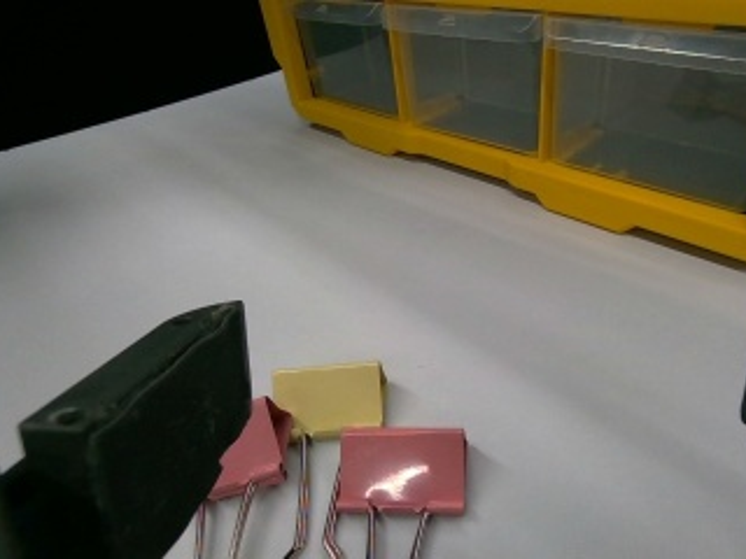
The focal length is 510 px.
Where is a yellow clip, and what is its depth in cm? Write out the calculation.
Location: (329, 394)
Endpoints: (279, 405), (383, 396)
Apparent size = sqrt((383 - 279)^2 + (405 - 396)^2) = 104 px
Physical size ≈ 3.9 cm
Depth = focal length * physical size / apparent size = 510 * 3.9 / 104 = 19.1 cm
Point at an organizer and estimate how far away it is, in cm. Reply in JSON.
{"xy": [663, 112], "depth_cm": 24.6}
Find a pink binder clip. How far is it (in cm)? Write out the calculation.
Location: (402, 466)
Endpoints: (334, 493), (462, 493)
Apparent size = 462 - 334 = 128 px
Physical size ≈ 4.2 cm
Depth = focal length * physical size / apparent size = 510 * 4.2 / 128 = 16.7 cm
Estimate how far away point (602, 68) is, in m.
0.254
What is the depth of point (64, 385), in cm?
22.3
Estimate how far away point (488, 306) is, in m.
0.241
